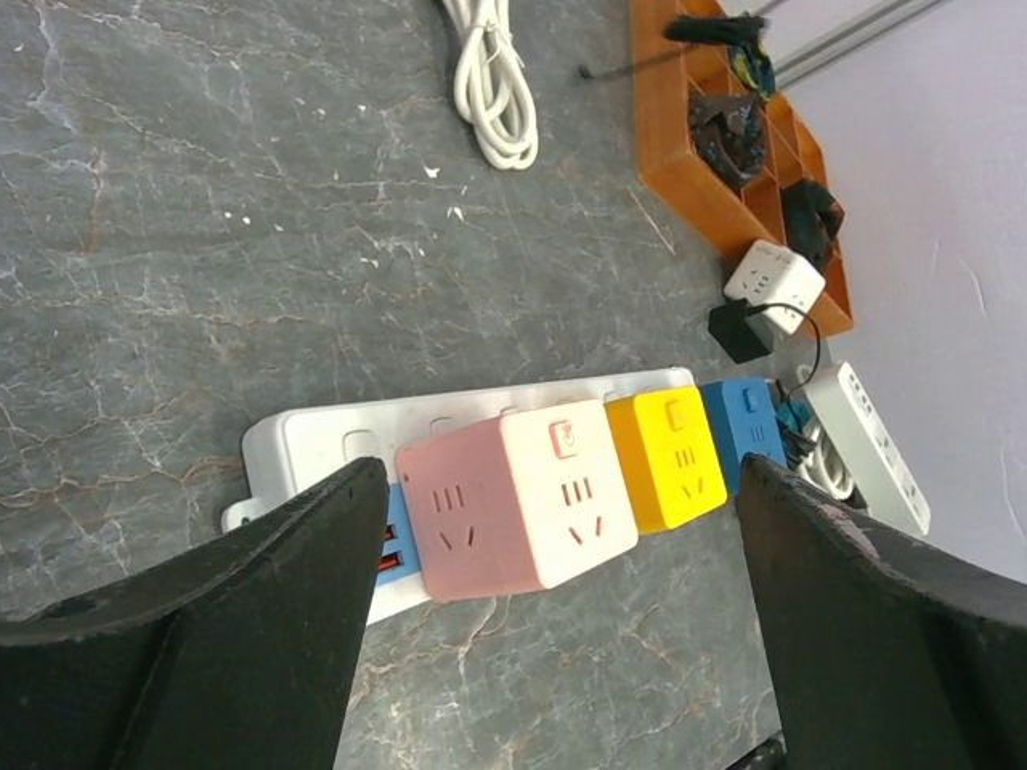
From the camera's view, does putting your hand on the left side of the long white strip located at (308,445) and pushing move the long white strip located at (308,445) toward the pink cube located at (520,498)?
Yes
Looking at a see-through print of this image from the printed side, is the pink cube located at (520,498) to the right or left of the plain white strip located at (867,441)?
Left
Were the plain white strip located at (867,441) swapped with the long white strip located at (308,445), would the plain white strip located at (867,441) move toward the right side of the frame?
No
